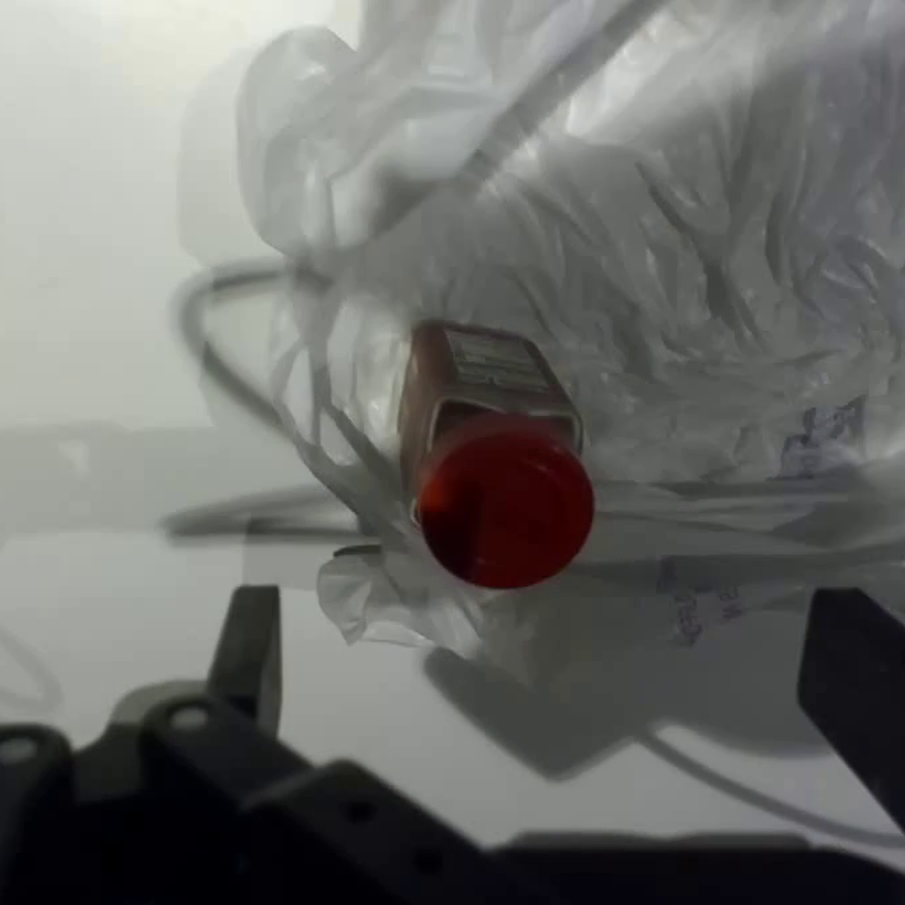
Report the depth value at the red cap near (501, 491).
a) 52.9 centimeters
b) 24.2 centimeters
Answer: b)
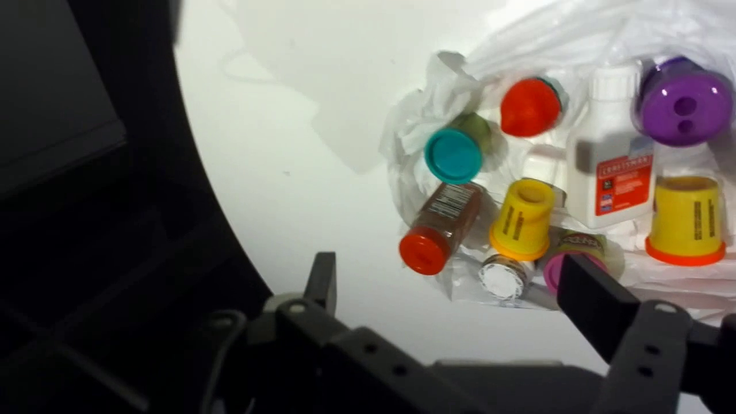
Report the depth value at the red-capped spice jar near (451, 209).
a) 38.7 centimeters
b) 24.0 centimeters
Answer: a)
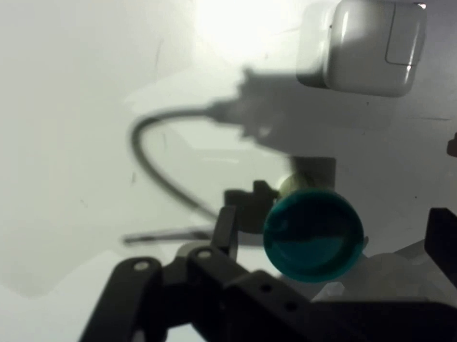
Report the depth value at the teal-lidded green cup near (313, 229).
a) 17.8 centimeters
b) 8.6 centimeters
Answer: a)
